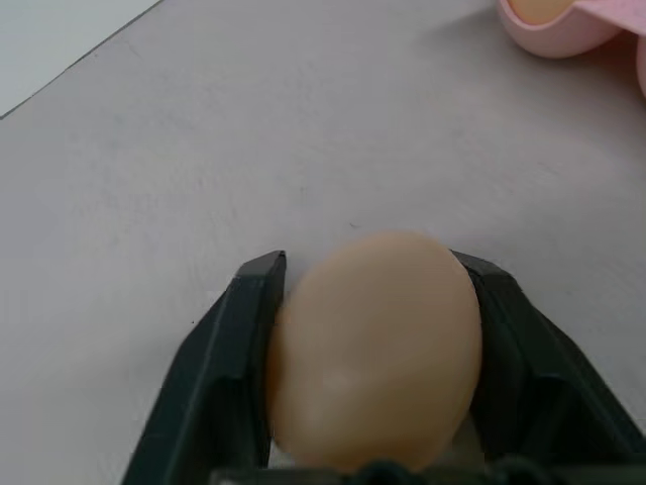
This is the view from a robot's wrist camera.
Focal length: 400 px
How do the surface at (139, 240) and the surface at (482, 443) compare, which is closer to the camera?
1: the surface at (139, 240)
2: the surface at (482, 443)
2
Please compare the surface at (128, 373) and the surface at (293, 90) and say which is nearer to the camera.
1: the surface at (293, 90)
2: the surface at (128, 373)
2
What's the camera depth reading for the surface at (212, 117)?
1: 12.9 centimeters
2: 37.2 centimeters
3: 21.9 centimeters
1
